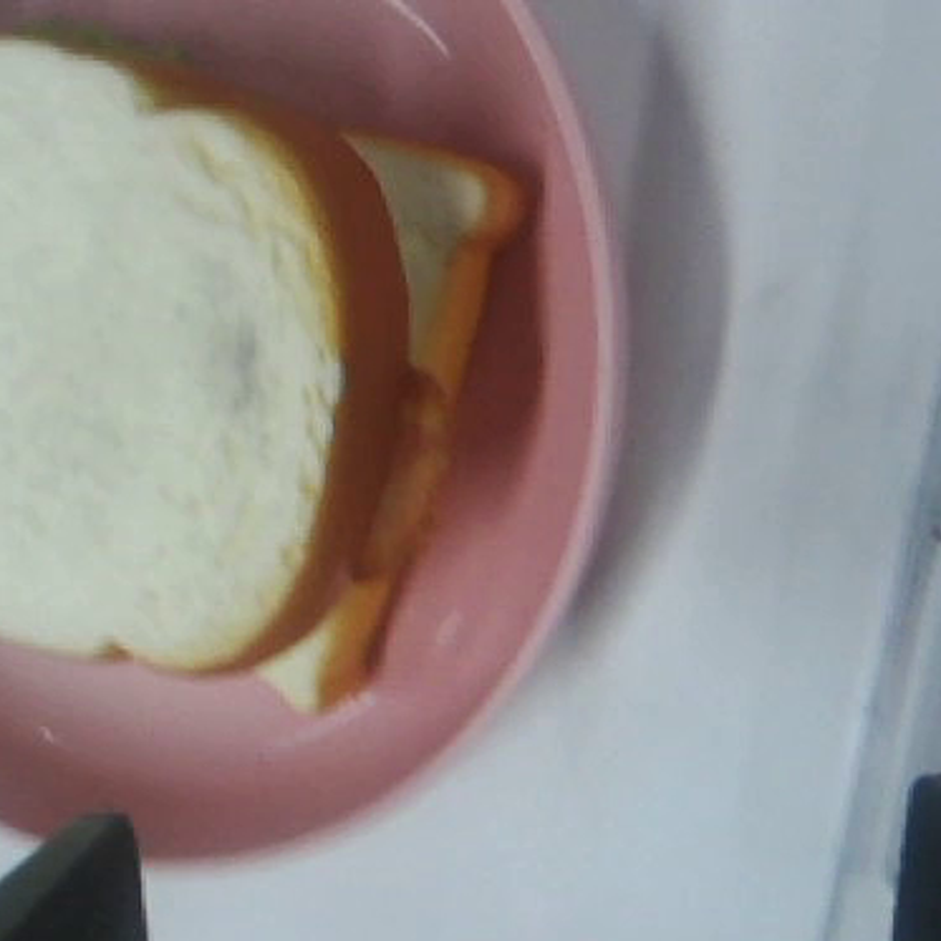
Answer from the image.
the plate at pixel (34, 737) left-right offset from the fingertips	Left 9.9 centimetres.
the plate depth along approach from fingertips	14.7 centimetres.
